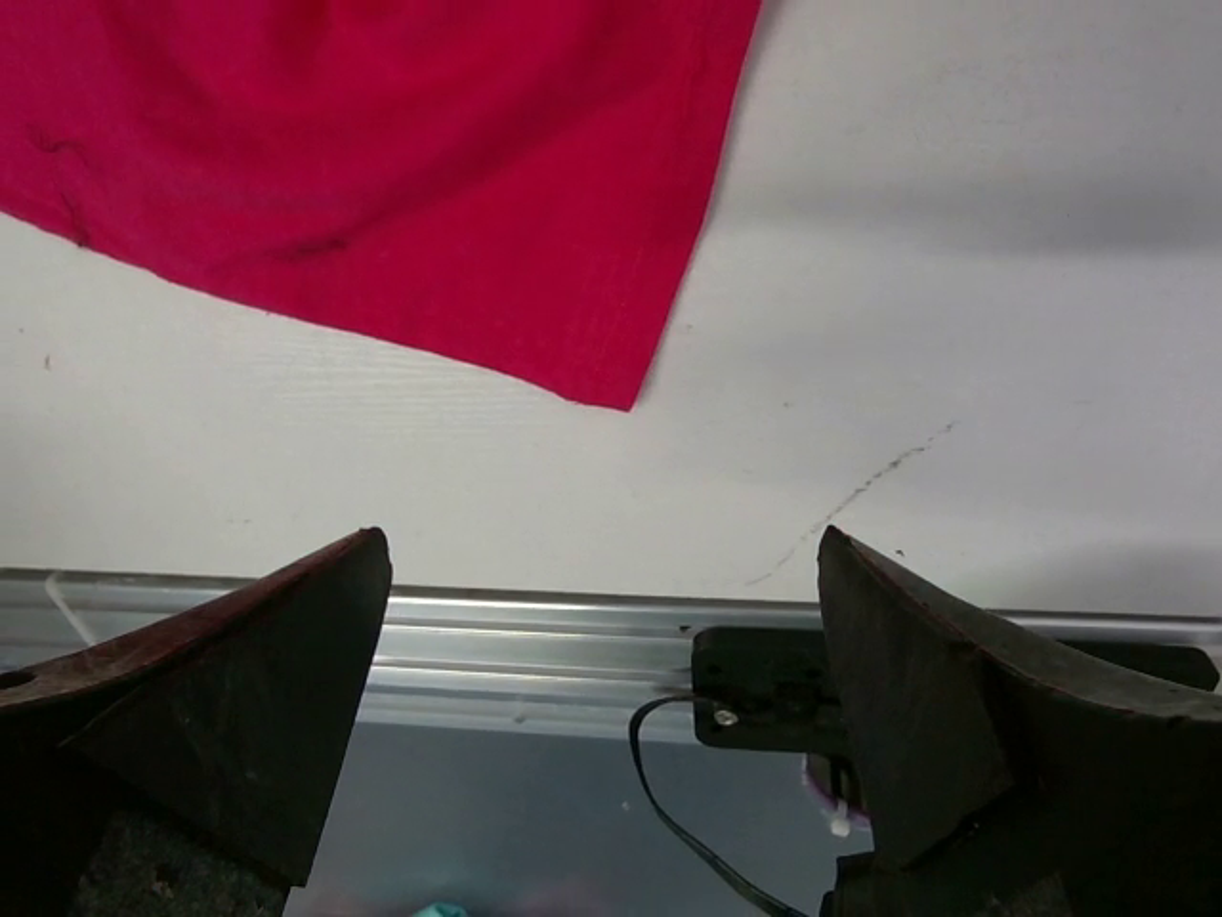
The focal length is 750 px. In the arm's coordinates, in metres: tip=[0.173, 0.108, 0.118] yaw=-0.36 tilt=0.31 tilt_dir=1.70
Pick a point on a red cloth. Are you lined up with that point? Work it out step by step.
Red cloth: pixel (472, 180)
Going straight down, the gripper lands at: (663, 323)
Error right in the picture ≈ -0.057 m
Error up in the picture ≈ 0.043 m
Picture right, in the arm's axes = (cos(yaw), sin(yaw)) = (cos(-0.36), sin(-0.36)) = (0.936, -0.352)
Picture up, in the arm's axes = (-sin(yaw), cos(yaw)) = (0.352, 0.936)
Move = error right × picture right + error up × picture up = -0.057 × (0.936, -0.352) + 0.043 × (0.352, 0.936) = (-0.038, 0.060) m
Goal = tip + move = (0.173, 0.108) + (-0.038, 0.060) = (0.135, 0.168) m
Length of the move = √((-0.038)² + 0.060²) = 0.071 m
Lined up (within 0.02 m)? 0.071 ≥ 0.02, so no
